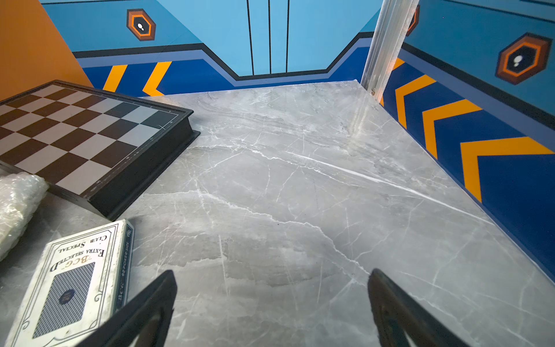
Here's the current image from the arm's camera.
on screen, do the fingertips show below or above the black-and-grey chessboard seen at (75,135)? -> The fingertips appear below the black-and-grey chessboard seen at (75,135) in the shot.
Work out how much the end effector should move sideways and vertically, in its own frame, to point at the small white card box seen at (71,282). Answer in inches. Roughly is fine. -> Move 6in left and 2in down.
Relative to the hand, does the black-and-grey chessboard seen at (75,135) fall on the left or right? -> Hmm, left.
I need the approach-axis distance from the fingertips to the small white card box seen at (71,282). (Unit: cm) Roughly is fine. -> The small white card box seen at (71,282): 4cm.
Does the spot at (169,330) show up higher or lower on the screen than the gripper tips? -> The spot at (169,330) is lower in the image.
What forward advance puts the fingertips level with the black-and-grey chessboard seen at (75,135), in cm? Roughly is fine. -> About 18cm.
